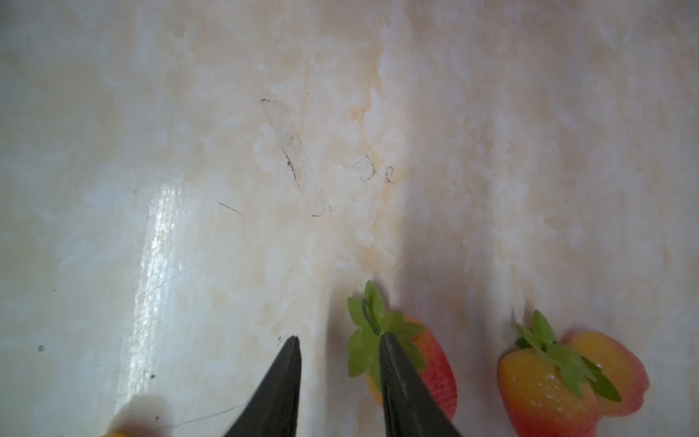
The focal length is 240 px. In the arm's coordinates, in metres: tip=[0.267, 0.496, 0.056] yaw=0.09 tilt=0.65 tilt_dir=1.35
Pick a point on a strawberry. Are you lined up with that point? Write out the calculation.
Strawberry: at (377, 321)
Spot straight below the gripper: (326, 323)
Error right in the image ≈ 0.022 m
Error up in the image ≈ 0.005 m
Image right, in the arm's axes = (cos(yaw), sin(yaw)) = (cos(0.09), sin(0.09)) = (0.996, 0.090)
Image up, in the arm's axes = (-sin(yaw), cos(yaw)) = (-0.090, 0.996)
Move = error right · image right + error up · image up = 0.022 · (0.996, 0.090) + 0.005 · (-0.090, 0.996) = (0.021, 0.007) m
New position = tip + move = (0.267, 0.496) + (0.021, 0.007) = (0.288, 0.503) m
Length of the move = √(0.021² + 0.007²) = 0.022 m
Lined up (within 0.02 m)? 0.022 ≥ 0.02, so no
